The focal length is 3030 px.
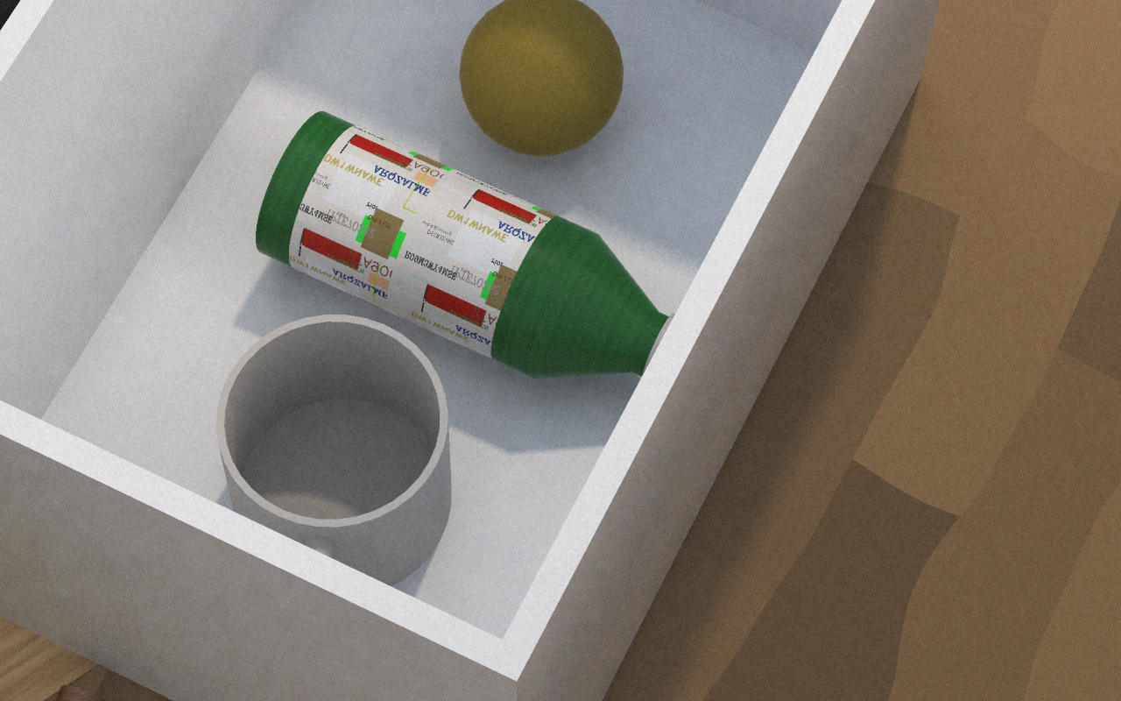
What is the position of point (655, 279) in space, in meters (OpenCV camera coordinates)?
(0.039, -0.029, 1.231)

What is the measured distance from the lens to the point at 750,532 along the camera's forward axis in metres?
1.190

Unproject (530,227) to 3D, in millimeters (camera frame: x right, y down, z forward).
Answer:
(-12, -48, 1173)

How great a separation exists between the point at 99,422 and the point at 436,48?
0.710ft

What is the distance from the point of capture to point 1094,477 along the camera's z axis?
1.202 meters

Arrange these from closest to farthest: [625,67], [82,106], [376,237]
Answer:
1. [82,106]
2. [376,237]
3. [625,67]

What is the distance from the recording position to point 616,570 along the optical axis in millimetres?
1039

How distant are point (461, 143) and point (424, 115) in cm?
2.0

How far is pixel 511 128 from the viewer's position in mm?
1212

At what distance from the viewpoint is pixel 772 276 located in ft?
3.594

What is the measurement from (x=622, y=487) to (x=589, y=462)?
23.1 cm

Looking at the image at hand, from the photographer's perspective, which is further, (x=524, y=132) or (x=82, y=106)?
(x=524, y=132)

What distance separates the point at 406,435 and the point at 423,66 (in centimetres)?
17.0

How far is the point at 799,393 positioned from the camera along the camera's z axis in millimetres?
1215

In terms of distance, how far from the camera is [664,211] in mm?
1244

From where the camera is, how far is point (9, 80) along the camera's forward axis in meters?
1.024

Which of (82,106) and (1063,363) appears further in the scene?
(1063,363)
